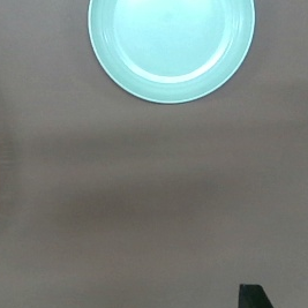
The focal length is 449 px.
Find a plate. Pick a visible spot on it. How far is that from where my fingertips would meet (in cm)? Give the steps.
Where the fingertips would meet: at (107, 293), depth ≈ 16.4 cm
Plate: at (171, 16), depth ≈ 54.7 cm
Ahead = object depth - fingertip depth = 54.7 - 16.4 = 38.3 cm
Right of the fingertips ≈ 5.3 cm
Down from the fingertips ≈ -19.5 cm
Distance = √(ahead² + right² + down²) = √(38.3² + 5.3² + (-19.5)²) = 43.3 cm
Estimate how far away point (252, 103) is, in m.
0.574
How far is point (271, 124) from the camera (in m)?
0.580
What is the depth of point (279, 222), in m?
0.608
